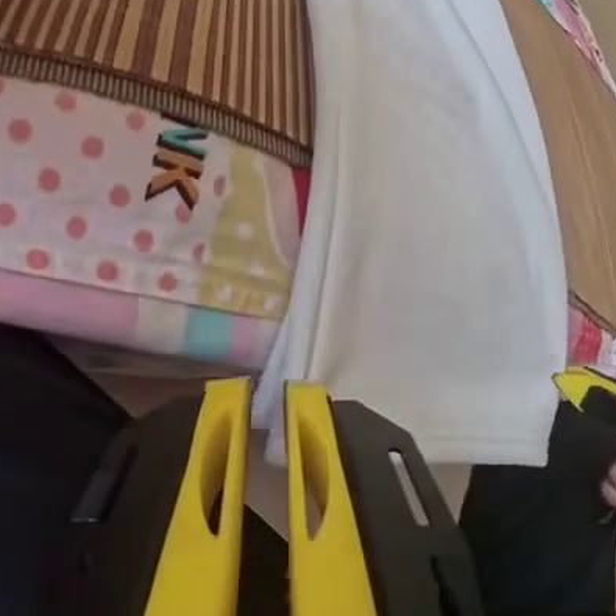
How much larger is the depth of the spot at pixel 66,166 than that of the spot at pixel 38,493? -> Roughly 4.1 cm farther from the camera.
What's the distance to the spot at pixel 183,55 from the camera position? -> Estimated at 19.7 cm.
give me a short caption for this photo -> yellow gripper by a white cloth on patterned fabrics
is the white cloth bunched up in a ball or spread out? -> it's spread out, with its end hanging over the edge.
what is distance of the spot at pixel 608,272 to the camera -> Maybe 64.6 cm.
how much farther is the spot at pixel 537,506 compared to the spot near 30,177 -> It's 34.3 cm farther away.
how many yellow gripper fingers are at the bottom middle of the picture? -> two
